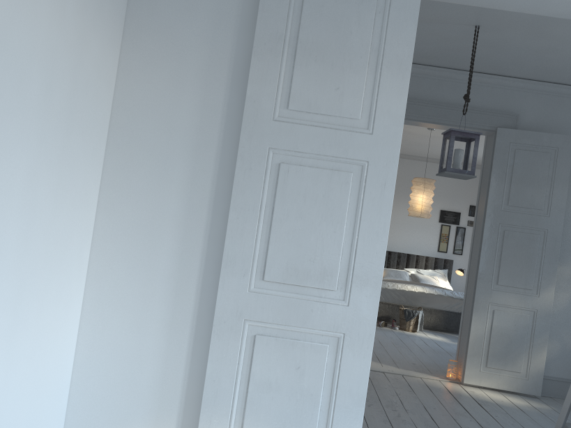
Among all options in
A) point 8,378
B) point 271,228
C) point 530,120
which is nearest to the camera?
point 8,378

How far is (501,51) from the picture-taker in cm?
490

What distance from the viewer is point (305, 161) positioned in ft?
8.44

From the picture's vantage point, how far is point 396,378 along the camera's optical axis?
5405 millimetres

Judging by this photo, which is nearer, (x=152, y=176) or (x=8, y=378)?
(x=8, y=378)

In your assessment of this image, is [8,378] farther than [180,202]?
No

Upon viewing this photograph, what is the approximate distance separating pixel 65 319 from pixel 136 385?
0.42 m

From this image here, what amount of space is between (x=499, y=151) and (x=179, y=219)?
3803 millimetres

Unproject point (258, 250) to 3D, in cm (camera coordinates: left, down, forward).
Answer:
(11, 15, 256)

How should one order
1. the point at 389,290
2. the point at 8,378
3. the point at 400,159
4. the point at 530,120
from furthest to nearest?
1. the point at 400,159
2. the point at 389,290
3. the point at 530,120
4. the point at 8,378

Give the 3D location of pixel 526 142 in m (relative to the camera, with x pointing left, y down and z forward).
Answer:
(-2.17, -0.64, 5.51)

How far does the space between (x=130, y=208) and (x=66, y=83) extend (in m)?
0.65

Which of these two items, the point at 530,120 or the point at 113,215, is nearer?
the point at 113,215

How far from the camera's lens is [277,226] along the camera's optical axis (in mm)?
2558

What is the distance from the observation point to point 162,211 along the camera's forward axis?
2.65 meters

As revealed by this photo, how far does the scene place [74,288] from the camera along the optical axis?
2522 mm

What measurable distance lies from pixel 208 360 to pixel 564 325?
13.7 feet

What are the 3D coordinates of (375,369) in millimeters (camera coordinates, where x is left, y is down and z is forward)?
(-821, 1423, 5620)

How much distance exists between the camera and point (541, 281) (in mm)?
5424

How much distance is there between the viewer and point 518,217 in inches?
216

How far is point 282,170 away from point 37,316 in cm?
108

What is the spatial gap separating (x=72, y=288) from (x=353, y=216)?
1175 mm

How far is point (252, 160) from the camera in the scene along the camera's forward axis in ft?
8.43
